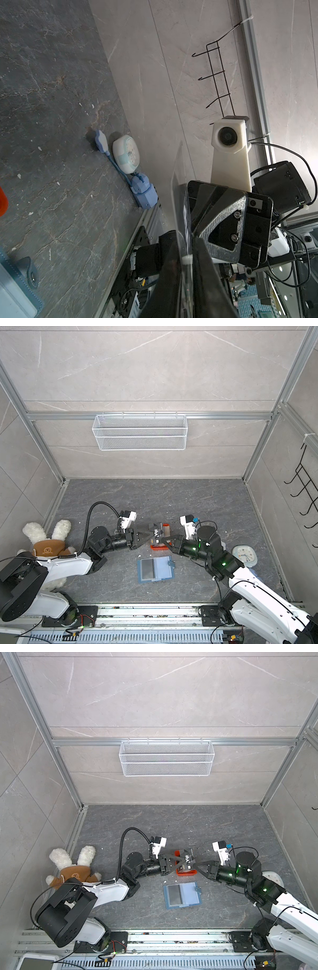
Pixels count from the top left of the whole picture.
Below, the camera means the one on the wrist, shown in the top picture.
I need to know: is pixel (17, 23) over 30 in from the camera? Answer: no
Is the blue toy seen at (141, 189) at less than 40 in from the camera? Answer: yes
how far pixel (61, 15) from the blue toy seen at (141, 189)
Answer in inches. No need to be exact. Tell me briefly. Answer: As the crow flies, pixel (61, 15) to the blue toy seen at (141, 189) is 17 in.
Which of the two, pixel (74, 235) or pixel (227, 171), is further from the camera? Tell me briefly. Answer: Seen from the camera, of pixel (74, 235) and pixel (227, 171) the further one is pixel (74, 235).
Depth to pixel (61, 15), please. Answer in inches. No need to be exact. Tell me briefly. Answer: From the viewpoint of this photo, pixel (61, 15) is 17 in away.
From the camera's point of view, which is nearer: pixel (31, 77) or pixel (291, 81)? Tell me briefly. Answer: Of pixel (31, 77) and pixel (291, 81), the shallower in depth is pixel (31, 77).
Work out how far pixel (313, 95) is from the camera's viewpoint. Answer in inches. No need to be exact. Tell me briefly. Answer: From the lens, pixel (313, 95) is about 21 in away.
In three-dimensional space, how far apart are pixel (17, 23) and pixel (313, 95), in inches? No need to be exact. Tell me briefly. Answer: Pixel (17, 23) and pixel (313, 95) are 32 in apart.
